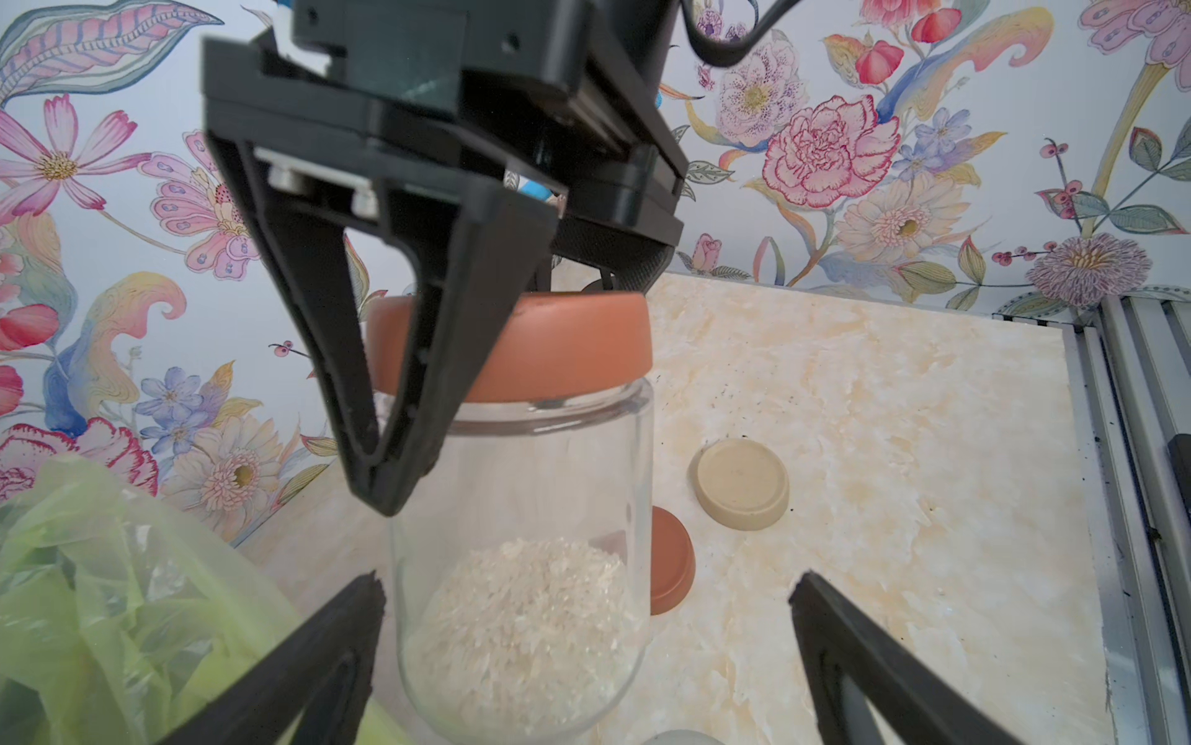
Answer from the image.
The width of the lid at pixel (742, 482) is eight centimetres.
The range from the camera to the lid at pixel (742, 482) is thirty-nine centimetres.
